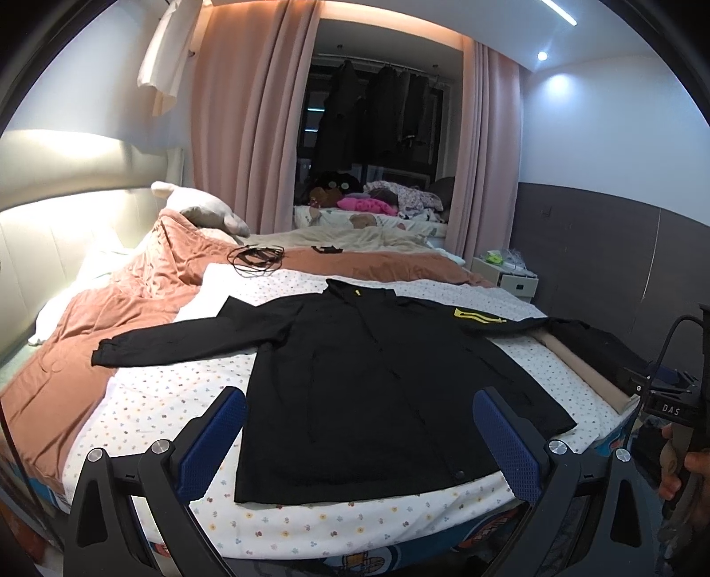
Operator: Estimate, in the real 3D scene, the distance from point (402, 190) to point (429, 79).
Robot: 1.42 m
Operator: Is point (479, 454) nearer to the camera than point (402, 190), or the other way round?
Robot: point (479, 454)
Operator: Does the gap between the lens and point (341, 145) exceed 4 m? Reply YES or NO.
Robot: NO
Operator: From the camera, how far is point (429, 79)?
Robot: 1.99 m
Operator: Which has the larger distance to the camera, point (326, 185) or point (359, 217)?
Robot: point (326, 185)
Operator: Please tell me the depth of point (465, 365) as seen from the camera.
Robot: 0.57 m
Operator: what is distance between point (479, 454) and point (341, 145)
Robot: 2.25 m
